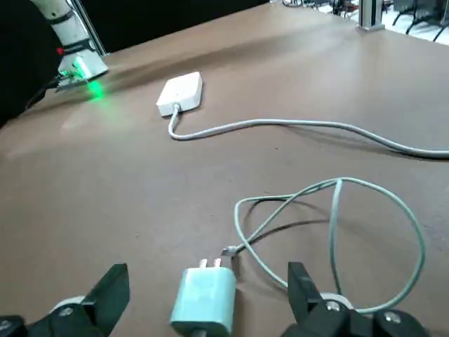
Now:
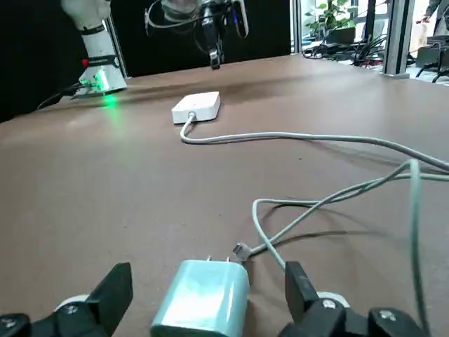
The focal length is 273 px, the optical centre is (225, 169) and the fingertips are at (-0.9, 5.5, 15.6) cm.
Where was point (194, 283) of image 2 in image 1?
[195, 288]
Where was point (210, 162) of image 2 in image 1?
[198, 160]
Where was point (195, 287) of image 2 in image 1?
[196, 290]
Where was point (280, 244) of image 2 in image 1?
[259, 239]
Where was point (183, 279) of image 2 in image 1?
[187, 285]
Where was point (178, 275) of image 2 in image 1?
[183, 281]
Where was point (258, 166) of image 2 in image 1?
[240, 161]
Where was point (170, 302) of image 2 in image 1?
[180, 303]
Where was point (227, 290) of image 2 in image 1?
[220, 291]
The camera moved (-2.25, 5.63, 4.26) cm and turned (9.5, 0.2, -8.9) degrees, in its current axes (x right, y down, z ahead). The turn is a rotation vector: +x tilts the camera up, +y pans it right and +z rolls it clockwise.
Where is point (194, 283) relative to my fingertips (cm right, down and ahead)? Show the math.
Match in image 1: (195, 288)
Lens distortion: small
Without the rotation = (195, 288) rotated by (-9.5, -0.2, 8.9) degrees = (168, 340)
Disparity in y = 340 - 283 = 57 px
Pixels from centre = 340 - 169 = 171 px
Depth = (focal length · move down - pixels from centre · move ahead) / disparity = (273 · 5.63 - 171 · 4.26) / 57 = (1536.99 - 728.46) / 57 = 808.53 / 57 = 14.2 cm
Right of the camera = (x - centre x) · depth / focal length = (194 - 225) · 14.2 / 273 = -1.6 cm
Down from the camera = (y - centre y) · depth / focal length = (283 - 169) · 14.2 / 273 = 5.9 cm
From the fingertips = (right, down, depth) - fingertips = (-1.6, 5.9, 14.2) - (-0.9, 5.5, 15.6) = (-0.7, 0.4, -1.4) cm
Would the fingertips close on that exact spot? yes
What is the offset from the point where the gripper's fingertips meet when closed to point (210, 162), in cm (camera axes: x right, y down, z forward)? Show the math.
Match in image 1: (198, 160)
Lens distortion: small
Without the rotation = (198, 160) rotated by (-9.5, -0.2, 8.9) degrees = (195, 201)
Disparity in y = 201 - 162 = 39 px
Pixels from centre = 201 - 169 = 32 px
Depth = (focal length · move down - pixels from centre · move ahead) / disparity = (273 · 5.63 - 32 · 4.26) / 39 = (1536.99 - 136.32) / 39 = 1400.67 / 39 = 35.9 cm
Right of the camera = (x - centre x) · depth / focal length = (210 - 225) · 35.9 / 273 = -2.0 cm
Down from the camera = (y - centre y) · depth / focal length = (162 - 169) · 35.9 / 273 = -0.9 cm
From the fingertips = (right, down, depth) - fingertips = (-2.0, -0.9, 35.9) - (-0.9, 5.5, 15.6) = (-1.1, -6.4, 20.3) cm
Would the fingertips close on that exact spot? no
